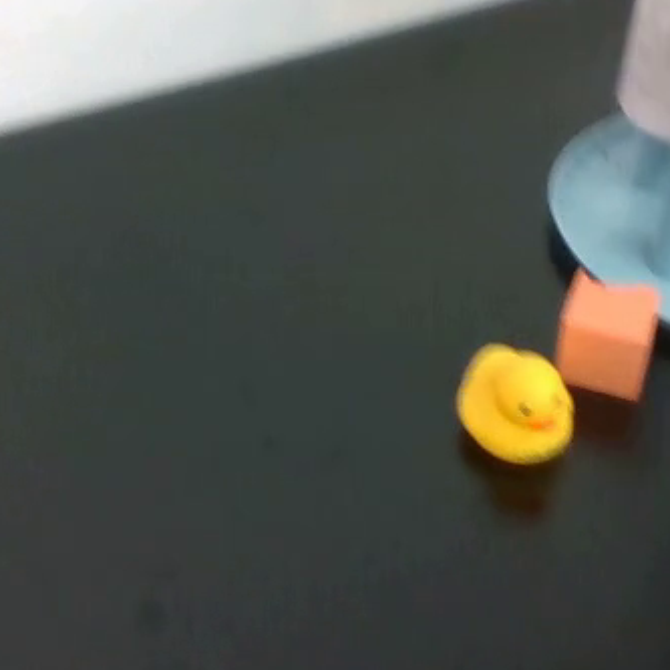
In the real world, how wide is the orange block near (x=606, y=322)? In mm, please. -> Maybe 39 mm.
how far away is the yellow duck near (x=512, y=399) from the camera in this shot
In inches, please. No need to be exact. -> About 19 in from the camera.
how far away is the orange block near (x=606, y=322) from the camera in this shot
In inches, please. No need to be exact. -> That's 21 in.
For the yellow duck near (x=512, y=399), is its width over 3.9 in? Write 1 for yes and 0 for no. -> 0
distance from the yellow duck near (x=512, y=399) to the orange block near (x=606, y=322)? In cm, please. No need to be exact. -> I'd say 6 cm.
